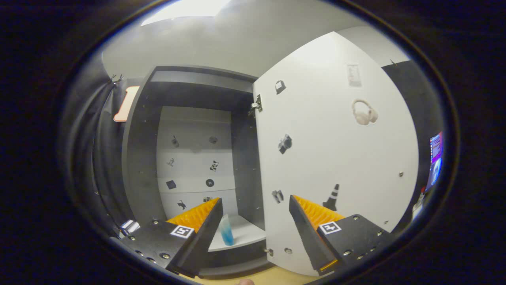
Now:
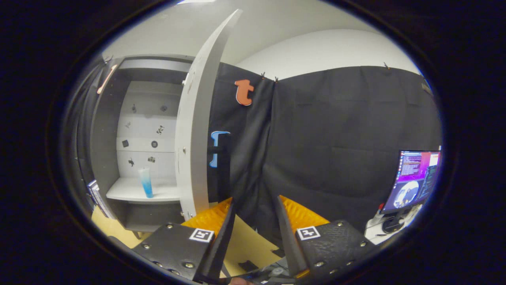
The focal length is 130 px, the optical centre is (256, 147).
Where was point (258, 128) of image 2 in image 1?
hidden
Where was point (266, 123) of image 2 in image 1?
hidden
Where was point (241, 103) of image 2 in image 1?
hidden
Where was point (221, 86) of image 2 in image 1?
hidden
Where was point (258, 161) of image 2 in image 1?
hidden
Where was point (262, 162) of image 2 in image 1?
hidden
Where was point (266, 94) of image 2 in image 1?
hidden
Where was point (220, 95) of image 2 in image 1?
hidden
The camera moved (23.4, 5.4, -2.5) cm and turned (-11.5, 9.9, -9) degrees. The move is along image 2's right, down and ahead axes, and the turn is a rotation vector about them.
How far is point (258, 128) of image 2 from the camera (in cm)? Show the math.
In image 1: hidden, so can't triangulate
Depth by eye ≈ 126.4 cm
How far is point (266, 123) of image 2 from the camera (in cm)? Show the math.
In image 1: hidden, so can't triangulate
Depth by eye ≈ 132.7 cm
